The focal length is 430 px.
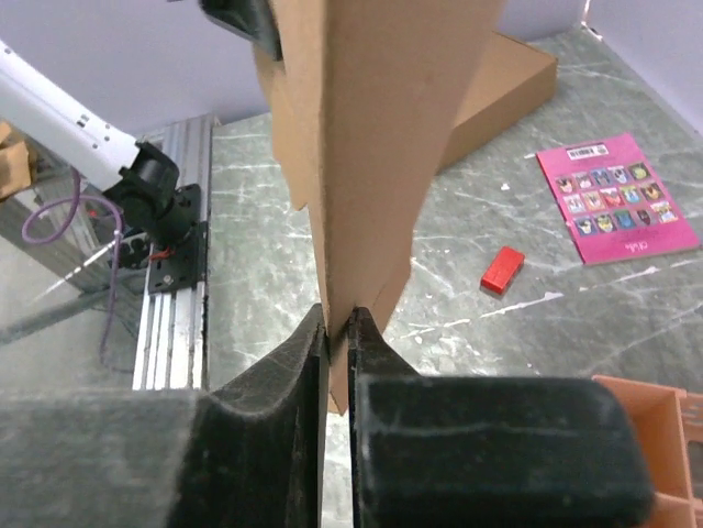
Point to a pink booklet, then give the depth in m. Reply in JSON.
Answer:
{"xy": [616, 197], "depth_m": 0.555}

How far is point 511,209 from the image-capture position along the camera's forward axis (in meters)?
0.582

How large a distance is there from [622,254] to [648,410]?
0.652 ft

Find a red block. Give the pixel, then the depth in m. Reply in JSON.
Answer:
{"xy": [503, 271], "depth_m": 0.517}

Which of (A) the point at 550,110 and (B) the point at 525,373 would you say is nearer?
(B) the point at 525,373

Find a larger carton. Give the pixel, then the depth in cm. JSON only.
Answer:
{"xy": [505, 83], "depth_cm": 63.5}

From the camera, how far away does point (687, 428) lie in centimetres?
39.7

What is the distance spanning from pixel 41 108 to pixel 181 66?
0.348 meters

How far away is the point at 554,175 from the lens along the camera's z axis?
59.6 centimetres

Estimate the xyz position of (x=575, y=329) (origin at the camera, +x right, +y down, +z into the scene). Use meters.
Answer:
(0.238, 0.076, 0.475)

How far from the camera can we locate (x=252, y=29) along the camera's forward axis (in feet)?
0.745

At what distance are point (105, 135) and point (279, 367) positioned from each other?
52.1 cm

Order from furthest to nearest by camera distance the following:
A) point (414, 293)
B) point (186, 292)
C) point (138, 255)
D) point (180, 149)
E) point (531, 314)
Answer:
1. point (180, 149)
2. point (138, 255)
3. point (186, 292)
4. point (414, 293)
5. point (531, 314)

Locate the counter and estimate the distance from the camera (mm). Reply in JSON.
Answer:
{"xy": [264, 264], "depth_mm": 602}

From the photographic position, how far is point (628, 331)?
1.524ft

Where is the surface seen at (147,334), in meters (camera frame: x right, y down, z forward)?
(-0.279, 0.097, 0.564)

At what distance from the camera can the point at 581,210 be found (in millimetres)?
554

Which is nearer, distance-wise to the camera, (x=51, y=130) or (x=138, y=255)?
(x=51, y=130)

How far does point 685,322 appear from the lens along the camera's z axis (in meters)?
0.459

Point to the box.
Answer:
(379, 131)

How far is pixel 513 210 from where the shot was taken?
580 millimetres

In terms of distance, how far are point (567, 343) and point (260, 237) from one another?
1.391 feet
